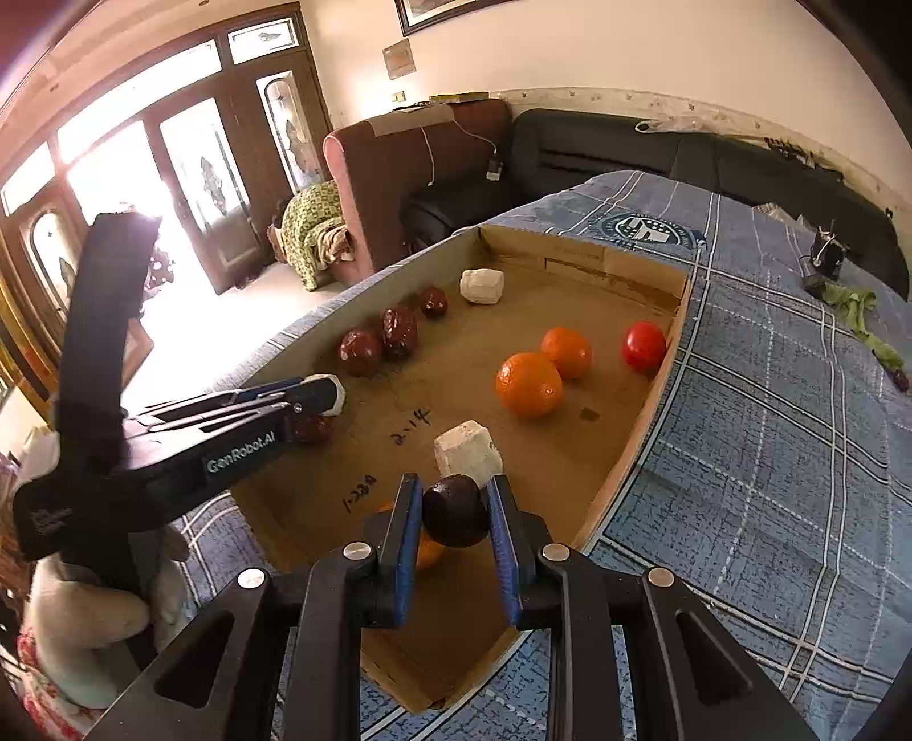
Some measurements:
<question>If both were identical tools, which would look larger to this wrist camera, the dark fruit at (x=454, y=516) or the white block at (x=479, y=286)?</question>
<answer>the dark fruit</answer>
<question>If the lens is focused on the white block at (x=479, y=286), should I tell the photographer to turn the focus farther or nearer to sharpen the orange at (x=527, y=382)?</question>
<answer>nearer</answer>
